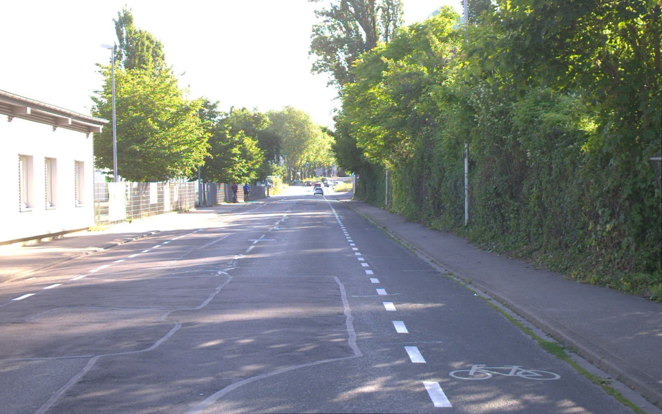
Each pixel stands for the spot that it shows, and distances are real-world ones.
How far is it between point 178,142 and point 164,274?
37864 millimetres

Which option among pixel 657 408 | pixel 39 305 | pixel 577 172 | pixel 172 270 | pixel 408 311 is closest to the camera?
pixel 657 408

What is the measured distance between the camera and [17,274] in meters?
22.6

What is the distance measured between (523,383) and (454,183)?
88.3ft

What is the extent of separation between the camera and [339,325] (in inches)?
510

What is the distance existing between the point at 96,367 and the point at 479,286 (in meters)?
9.44

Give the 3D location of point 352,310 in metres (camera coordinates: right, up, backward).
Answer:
(0.29, -1.32, -14.52)

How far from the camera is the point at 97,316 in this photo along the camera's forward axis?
14136 mm

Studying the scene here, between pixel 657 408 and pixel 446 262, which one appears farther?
pixel 446 262

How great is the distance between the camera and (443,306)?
50.0 ft

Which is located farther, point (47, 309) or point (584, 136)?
point (584, 136)

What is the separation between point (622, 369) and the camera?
9871 mm

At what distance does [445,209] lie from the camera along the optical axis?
42023 mm

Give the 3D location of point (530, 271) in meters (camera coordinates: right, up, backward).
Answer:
(3.53, -1.20, -20.69)

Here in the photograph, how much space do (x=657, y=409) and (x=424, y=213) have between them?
128 ft

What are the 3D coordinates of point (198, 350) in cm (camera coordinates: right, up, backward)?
(-122, -137, -1109)

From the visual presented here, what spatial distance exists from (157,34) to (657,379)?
68.7 metres

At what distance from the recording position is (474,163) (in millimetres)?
34543

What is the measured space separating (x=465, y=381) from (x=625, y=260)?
26.0ft

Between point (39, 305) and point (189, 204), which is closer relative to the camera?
point (39, 305)

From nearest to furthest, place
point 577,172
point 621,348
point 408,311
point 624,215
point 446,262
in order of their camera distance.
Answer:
point 621,348 < point 408,311 < point 624,215 < point 577,172 < point 446,262

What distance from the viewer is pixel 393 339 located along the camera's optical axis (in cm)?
1197

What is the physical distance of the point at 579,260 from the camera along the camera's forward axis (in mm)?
19507
